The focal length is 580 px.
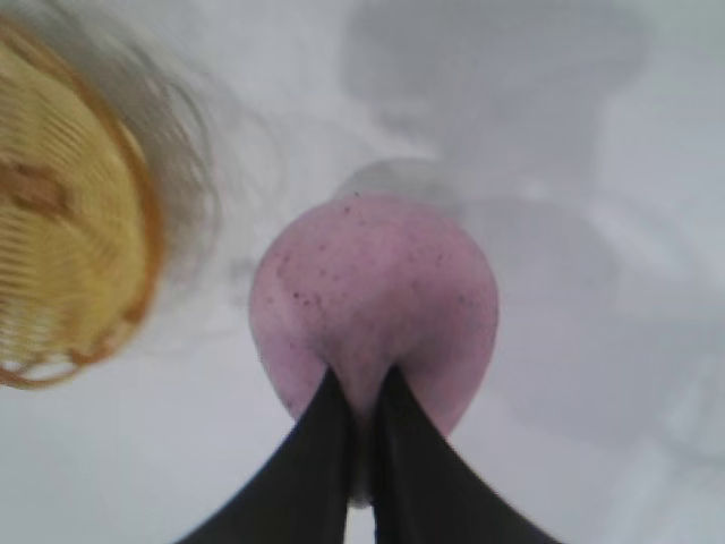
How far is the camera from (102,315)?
8.14 inches

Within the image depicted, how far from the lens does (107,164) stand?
19.1 centimetres

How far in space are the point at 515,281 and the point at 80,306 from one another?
155 millimetres

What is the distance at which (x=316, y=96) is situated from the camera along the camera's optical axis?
0.647 feet

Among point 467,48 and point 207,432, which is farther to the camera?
point 207,432

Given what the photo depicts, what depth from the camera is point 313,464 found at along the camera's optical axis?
84mm

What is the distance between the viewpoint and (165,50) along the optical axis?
0.668ft

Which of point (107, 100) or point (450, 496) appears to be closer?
point (450, 496)

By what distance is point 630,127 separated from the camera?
7.08 inches

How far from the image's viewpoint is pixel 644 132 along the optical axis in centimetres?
17.9

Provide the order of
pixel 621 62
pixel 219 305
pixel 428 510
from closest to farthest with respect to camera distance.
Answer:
pixel 428 510 → pixel 621 62 → pixel 219 305

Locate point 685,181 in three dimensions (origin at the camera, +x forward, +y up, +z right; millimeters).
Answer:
(180, 24, 98)

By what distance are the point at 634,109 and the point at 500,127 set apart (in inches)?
1.57

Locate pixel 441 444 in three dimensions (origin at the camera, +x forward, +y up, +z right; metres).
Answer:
(0.091, -0.029, 0.012)

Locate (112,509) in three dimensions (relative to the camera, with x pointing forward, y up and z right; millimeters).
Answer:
(255, -108, -110)

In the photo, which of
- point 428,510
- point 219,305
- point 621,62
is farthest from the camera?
point 219,305

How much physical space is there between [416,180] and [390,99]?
28 mm

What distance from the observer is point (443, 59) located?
18.6 centimetres

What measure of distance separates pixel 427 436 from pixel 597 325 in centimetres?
12.4

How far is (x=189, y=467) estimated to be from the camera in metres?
0.242

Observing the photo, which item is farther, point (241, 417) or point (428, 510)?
point (241, 417)

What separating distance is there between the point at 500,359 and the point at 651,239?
63mm

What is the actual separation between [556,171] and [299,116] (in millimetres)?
88
